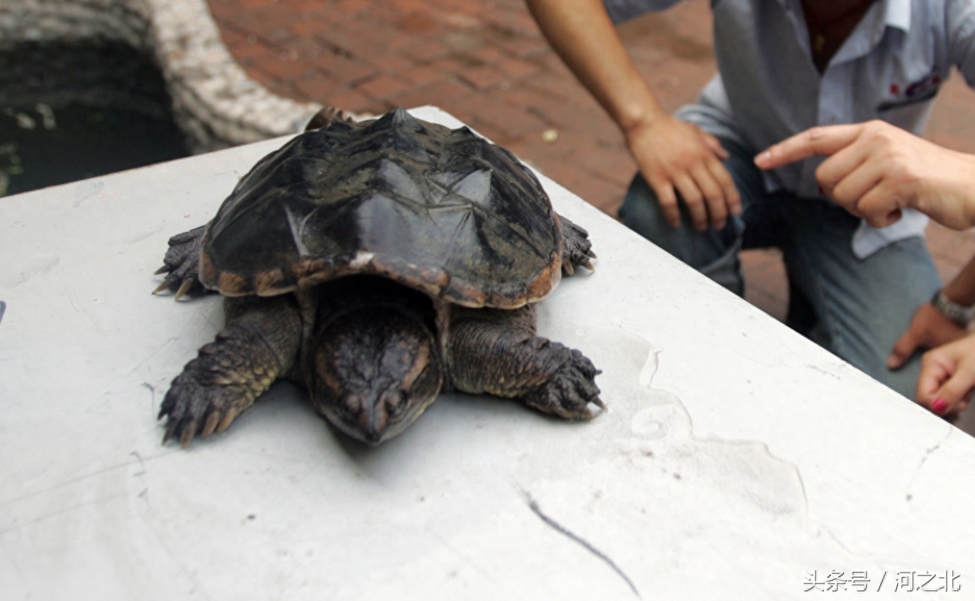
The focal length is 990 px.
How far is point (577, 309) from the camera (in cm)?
86.8
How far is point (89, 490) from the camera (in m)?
0.68
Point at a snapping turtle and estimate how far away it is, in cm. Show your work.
Position in the image: (379, 279)
Opposite edges: (160, 287), (589, 256)
Size in pixels = √((589 - 160)² + (287 - 256)²) = 430 px
Actual size ≈ 32.0 cm
Distance = focal length · actual size / size in pixels = 990 · 32.0 / 430 = 73.7 cm
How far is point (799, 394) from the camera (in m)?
0.79
